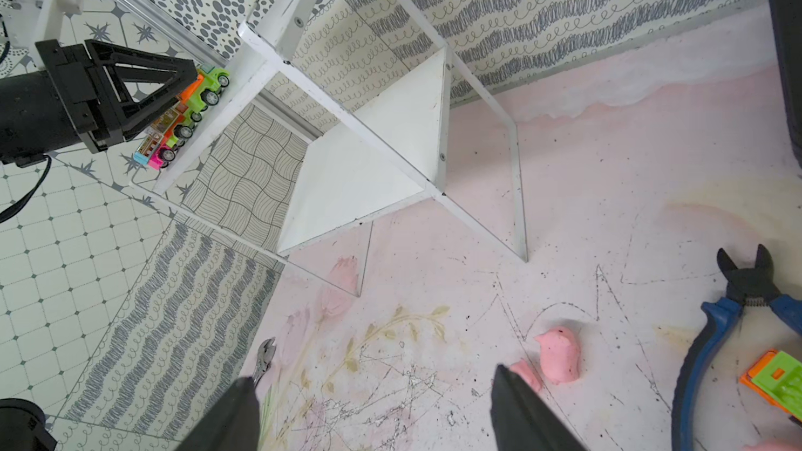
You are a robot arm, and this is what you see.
Question: I want to know the distance between the gripper fingertips and the blue-handled pliers @ (752, 289). Round it. Say it as you would aloud.
Answer: thirty-one centimetres

